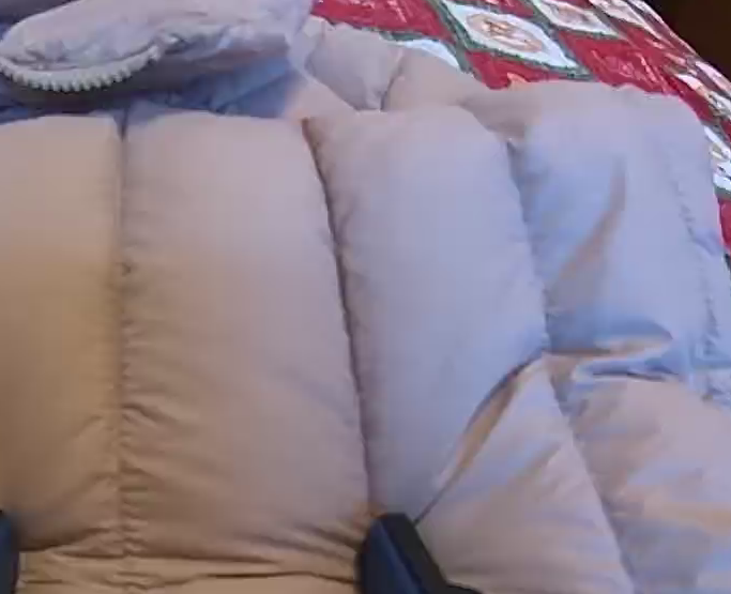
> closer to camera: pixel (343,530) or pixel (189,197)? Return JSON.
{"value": "pixel (343,530)"}
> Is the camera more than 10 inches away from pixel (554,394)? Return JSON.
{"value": false}
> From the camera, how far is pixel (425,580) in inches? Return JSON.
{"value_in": 3.5}
